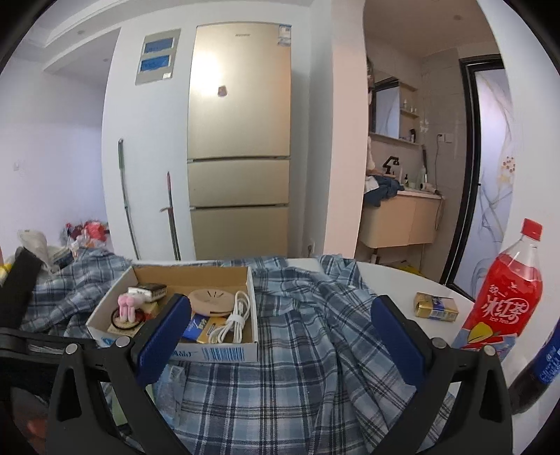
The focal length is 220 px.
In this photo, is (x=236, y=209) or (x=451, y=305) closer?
(x=451, y=305)

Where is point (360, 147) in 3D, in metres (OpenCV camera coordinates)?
(0.491, -0.521, 1.158)

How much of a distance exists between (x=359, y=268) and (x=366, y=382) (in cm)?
31.1

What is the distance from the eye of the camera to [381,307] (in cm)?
9.2

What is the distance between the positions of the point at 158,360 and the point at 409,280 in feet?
1.628

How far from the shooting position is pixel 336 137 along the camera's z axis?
3.676 ft

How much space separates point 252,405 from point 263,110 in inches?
43.58

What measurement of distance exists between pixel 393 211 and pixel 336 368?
1359 millimetres

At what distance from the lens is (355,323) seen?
25.4 cm

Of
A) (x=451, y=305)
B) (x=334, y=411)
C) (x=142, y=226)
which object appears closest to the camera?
(x=334, y=411)

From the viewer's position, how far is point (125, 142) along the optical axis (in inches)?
49.61

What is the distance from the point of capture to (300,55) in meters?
1.268

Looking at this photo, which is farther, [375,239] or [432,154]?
[432,154]

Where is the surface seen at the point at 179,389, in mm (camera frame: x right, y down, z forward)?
(-108, 168, 169)

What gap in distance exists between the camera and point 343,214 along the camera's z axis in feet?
4.237

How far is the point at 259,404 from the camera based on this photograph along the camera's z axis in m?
0.174

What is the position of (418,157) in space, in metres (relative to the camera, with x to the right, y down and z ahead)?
(1.342, -0.735, 1.671)

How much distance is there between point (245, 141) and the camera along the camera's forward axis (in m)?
0.984

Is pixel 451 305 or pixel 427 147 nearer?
pixel 451 305

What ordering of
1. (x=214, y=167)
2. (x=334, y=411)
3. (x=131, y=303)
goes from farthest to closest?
(x=214, y=167) > (x=131, y=303) > (x=334, y=411)

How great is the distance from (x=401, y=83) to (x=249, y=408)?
2290 mm

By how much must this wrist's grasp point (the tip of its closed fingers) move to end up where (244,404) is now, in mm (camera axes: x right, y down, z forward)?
(-38, 145, 44)

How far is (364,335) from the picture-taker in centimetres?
23.5

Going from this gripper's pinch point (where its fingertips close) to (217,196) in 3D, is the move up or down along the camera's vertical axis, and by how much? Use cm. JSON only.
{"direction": "up", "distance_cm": 22.4}

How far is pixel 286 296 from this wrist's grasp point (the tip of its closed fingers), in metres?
0.241

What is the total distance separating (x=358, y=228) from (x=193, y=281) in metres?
1.313

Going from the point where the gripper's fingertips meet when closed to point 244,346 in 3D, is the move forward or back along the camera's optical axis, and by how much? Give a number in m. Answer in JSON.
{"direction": "forward", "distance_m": 0.088}
